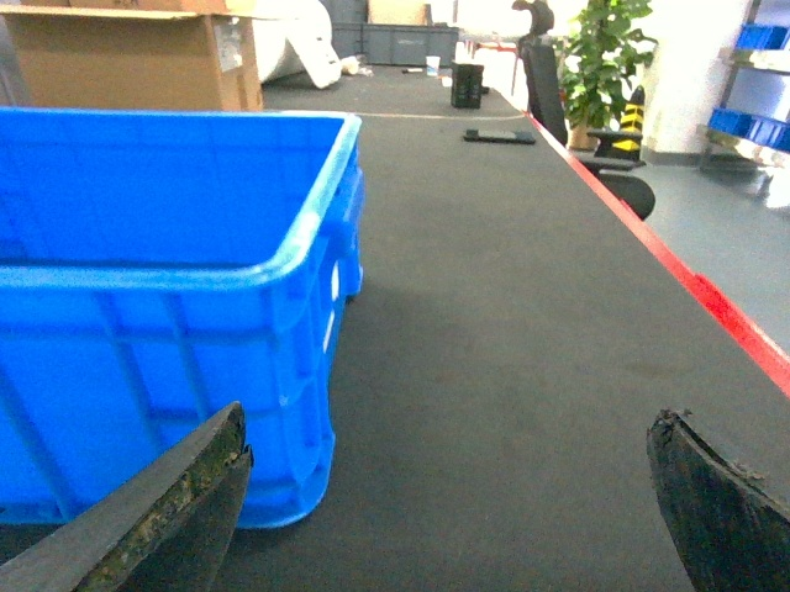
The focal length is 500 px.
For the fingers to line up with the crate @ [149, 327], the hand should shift 121 millimetres left.
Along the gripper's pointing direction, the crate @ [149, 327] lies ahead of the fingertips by 103 millimetres.
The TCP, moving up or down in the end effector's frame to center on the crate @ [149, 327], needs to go 45 millimetres down.
